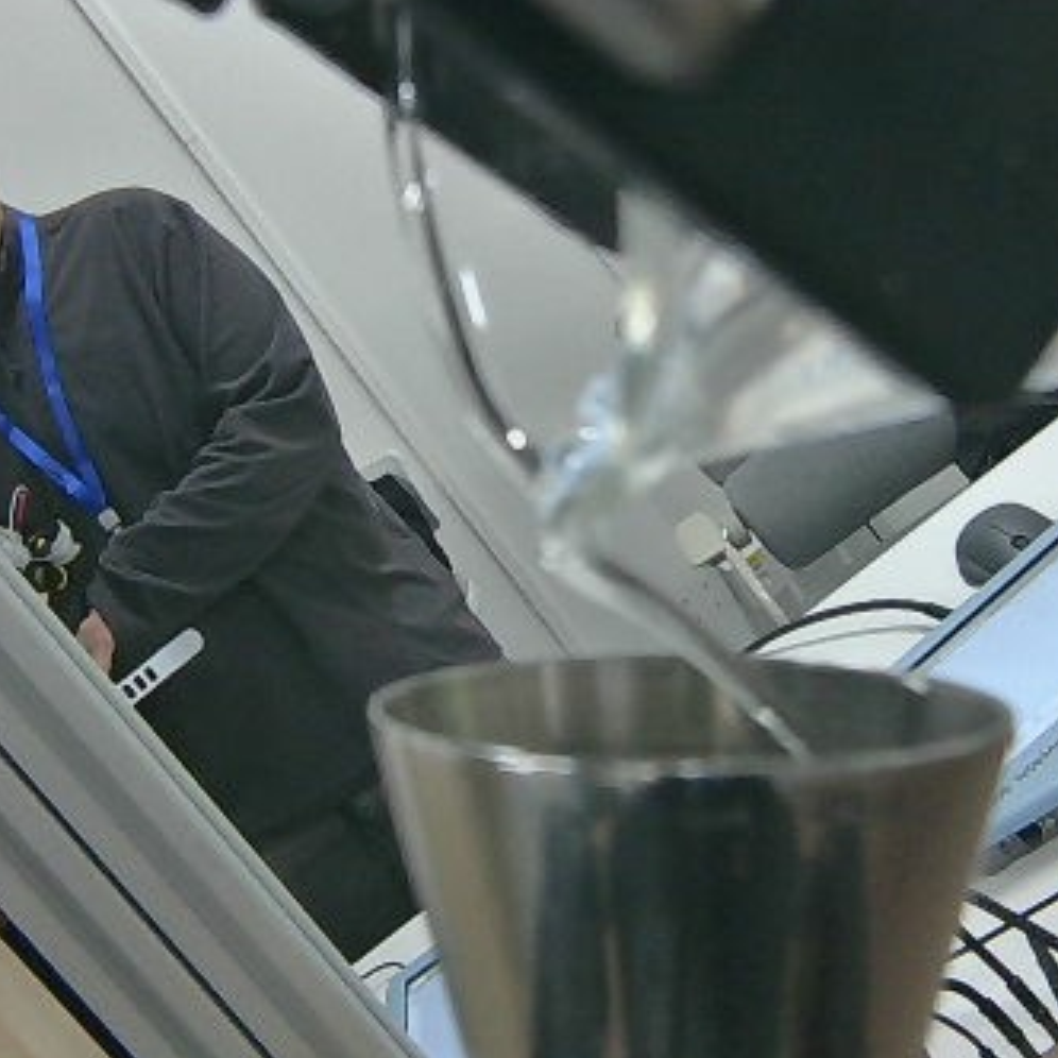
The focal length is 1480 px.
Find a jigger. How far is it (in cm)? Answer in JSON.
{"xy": [689, 916], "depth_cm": 27.1}
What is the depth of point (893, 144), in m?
0.100
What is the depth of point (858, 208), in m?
0.100
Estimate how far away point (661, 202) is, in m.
0.101
